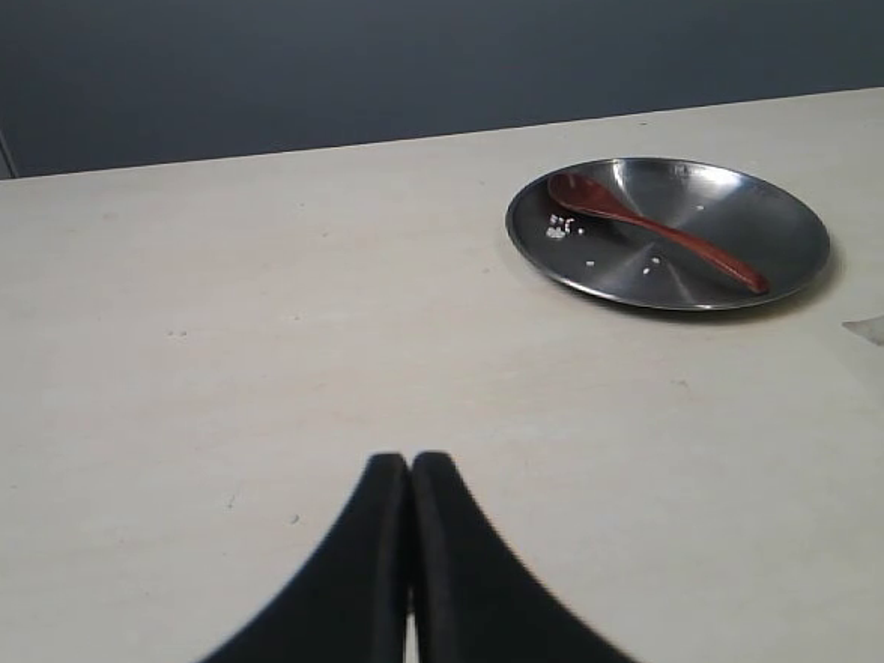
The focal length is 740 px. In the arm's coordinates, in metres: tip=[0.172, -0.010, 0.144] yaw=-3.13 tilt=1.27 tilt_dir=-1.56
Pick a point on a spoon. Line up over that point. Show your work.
Spoon: at (704, 251)
Going straight down, the gripper lands: below the picture
Gap right in the picture: about 0.183 m
Gap up in the picture: about 0.308 m
Picture right, in the arm's axes = (cos(yaw), sin(yaw)) = (cos(-3.13), sin(-3.13)) = (-1.000, -0.012)
Picture up, in the arm's axes = (-sin(yaw), cos(yaw)) = (0.012, -1.000)
Move = gap right * picture right + gap up * picture up = 0.183 * (-1.000, -0.012) + 0.308 * (0.012, -1.000) = (-0.179, -0.310) m
New position = tip + move = (0.172, -0.010) + (-0.179, -0.310) = (-0.007, -0.320) m
Distance to move = sqrt((-0.179)^2 + (-0.310)^2) = 0.358 m
Already lined up (within 0.02 m)? 0.358 >= 0.02, so no
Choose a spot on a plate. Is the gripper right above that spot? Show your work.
Plate: at (781, 224)
Going straight down, the gripper lands: below the picture
Gap right in the picture: about 0.243 m
Gap up in the picture: about 0.342 m
Picture right, in the arm's axes = (cos(yaw), sin(yaw)) = (cos(-3.13), sin(-3.13)) = (-1.000, -0.012)
Picture up, in the arm's axes = (-sin(yaw), cos(yaw)) = (0.012, -1.000)
Move = gap right * picture right + gap up * picture up = 0.243 * (-1.000, -0.012) + 0.342 * (0.012, -1.000) = (-0.239, -0.345) m
New position = tip + move = (0.172, -0.010) + (-0.239, -0.345) = (-0.067, -0.355) m
Distance to move = sqrt((-0.239)^2 + (-0.345)^2) = 0.420 m
Lined up (within 0.02 m)? 0.420 >= 0.02, so no
